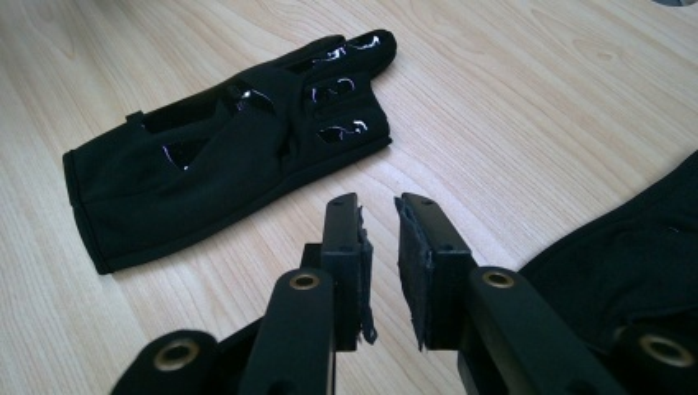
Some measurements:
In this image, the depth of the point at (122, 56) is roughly 26 centimeters.
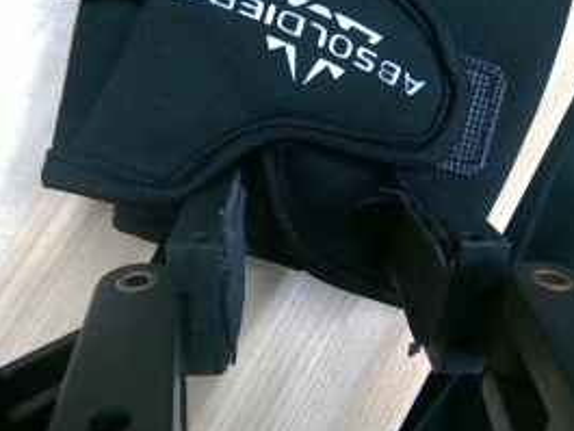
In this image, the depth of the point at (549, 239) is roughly 19 centimeters.
